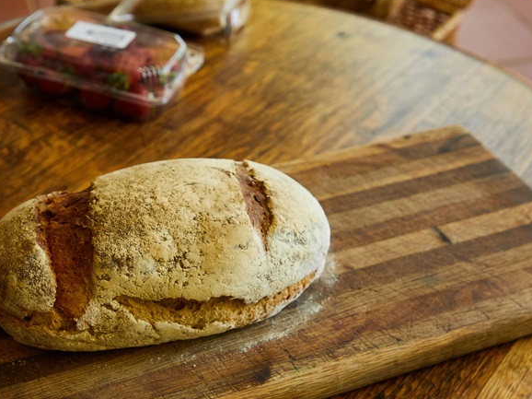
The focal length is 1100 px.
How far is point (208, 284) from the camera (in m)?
0.809
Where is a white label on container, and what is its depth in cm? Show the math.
Position in the image: (100, 34)
Endpoints: (66, 30), (133, 39)
Size in pixels = √((133 − 66)² + (39 − 30)²) = 68 px
True size ≈ 6.6 cm
Distance = focal length × true size ÷ size in pixels = 1100 × 6.6 ÷ 68 = 106.8 cm
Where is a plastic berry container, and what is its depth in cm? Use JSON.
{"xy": [98, 61], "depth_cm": 104.1}
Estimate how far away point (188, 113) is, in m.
1.075
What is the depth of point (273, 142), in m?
1.041
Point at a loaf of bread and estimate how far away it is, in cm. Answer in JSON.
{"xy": [154, 255], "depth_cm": 80.2}
